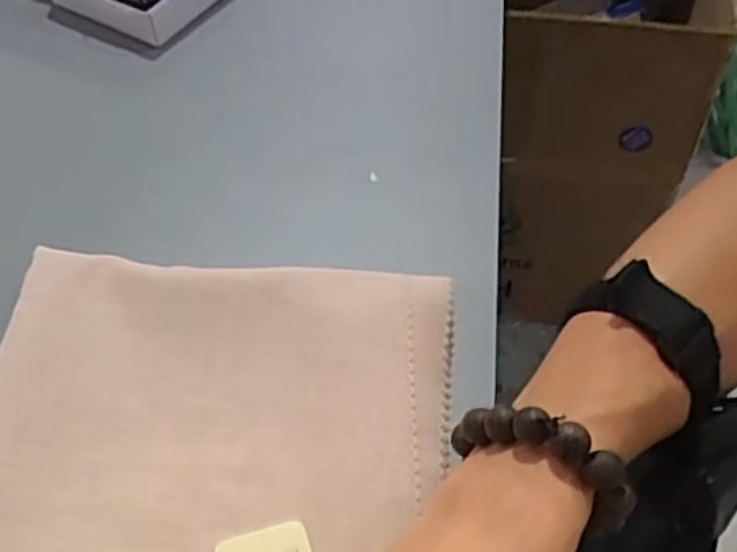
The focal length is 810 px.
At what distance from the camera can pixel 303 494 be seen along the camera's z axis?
0.357 metres

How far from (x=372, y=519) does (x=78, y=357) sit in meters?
0.164

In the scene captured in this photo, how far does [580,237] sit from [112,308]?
0.843m

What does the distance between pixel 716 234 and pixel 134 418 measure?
0.273 meters

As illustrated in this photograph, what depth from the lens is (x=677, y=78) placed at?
957 millimetres

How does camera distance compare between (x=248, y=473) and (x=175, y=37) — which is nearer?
(x=248, y=473)

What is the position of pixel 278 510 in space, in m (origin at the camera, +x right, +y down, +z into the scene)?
(-0.040, 0.105, 0.354)

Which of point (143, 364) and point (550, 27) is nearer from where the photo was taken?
point (143, 364)

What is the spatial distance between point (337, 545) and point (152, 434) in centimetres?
10.4

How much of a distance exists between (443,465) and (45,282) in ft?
0.726

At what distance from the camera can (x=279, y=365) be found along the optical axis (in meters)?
0.392

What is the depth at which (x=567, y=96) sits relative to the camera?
3.229 ft

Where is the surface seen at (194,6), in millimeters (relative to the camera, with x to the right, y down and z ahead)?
(-125, -191, 602)

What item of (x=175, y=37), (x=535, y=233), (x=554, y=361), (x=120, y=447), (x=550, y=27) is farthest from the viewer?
(x=535, y=233)

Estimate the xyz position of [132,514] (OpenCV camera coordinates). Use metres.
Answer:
(-0.104, 0.106, 0.349)

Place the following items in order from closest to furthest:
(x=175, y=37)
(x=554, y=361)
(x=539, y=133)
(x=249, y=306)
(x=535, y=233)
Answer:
(x=554, y=361) < (x=249, y=306) < (x=175, y=37) < (x=539, y=133) < (x=535, y=233)

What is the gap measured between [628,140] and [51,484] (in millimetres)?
849

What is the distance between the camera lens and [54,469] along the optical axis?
1.162 ft

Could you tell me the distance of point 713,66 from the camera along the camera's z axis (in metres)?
0.940

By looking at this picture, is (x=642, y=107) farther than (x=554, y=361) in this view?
Yes

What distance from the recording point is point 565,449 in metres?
0.280

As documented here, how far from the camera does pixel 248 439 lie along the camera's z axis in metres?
0.375

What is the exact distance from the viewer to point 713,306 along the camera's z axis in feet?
1.123
